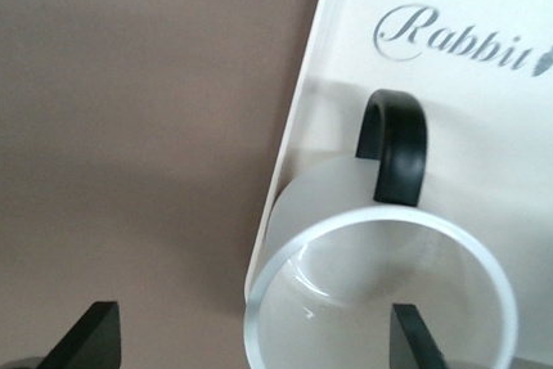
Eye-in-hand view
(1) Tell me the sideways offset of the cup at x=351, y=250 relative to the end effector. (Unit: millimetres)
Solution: About 44 millimetres right.
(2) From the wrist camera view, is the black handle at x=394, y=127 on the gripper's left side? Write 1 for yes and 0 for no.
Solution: 0
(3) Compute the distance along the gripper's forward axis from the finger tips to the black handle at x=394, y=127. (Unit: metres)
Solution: It's 0.015 metres.
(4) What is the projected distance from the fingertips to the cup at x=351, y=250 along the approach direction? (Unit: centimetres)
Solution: About 9.2 centimetres.
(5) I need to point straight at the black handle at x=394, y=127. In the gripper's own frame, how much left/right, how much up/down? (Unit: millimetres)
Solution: The gripper should go 48 millimetres right and 67 millimetres up.
